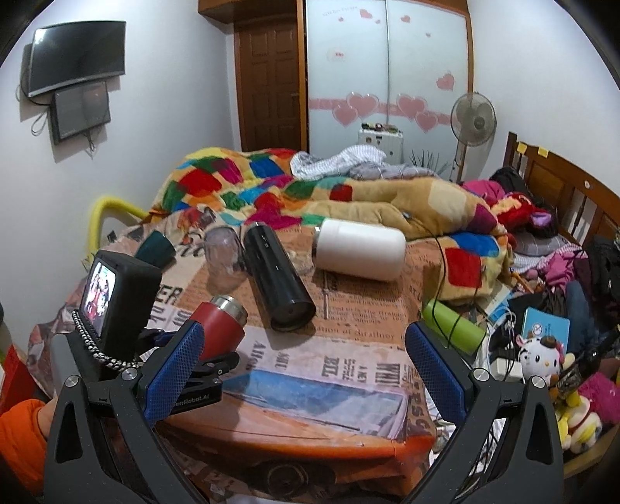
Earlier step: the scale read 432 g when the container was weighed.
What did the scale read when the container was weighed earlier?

The scale read 432 g.

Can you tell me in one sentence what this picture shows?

An open gripper with blue pads is held over a newspaper-print bedspread with several bottles or tumblers on it, in a bedroom with a patchwork blanket, a fan and a pile of clothes and toys.

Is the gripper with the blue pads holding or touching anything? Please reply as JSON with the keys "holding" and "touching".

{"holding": null, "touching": null}

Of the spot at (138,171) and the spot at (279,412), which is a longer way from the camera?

Looks like the spot at (138,171).

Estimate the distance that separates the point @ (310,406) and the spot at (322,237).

About 23.2 cm.

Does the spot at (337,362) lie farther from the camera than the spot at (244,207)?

No.

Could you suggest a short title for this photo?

Bottles on a cluttered bed

